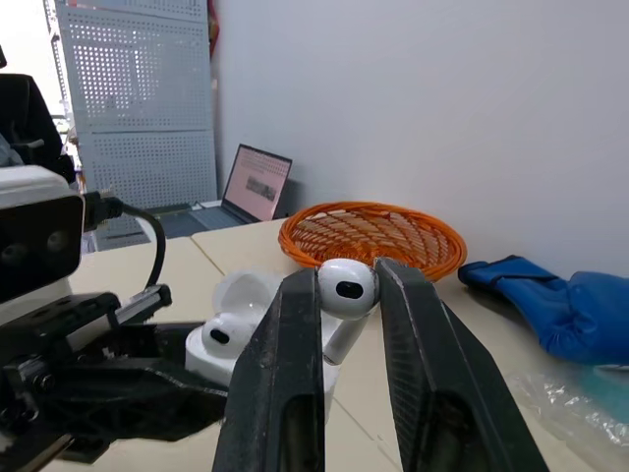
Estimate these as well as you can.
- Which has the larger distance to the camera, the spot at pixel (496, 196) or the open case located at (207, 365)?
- The spot at pixel (496, 196).
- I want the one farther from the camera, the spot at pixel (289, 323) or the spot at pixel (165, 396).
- The spot at pixel (165, 396).
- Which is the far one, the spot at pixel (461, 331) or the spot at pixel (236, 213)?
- The spot at pixel (236, 213).
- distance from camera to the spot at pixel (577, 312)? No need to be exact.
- 38 cm.
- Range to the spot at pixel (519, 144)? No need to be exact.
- 56 cm.
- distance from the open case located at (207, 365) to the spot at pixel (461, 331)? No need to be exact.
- 8 cm.
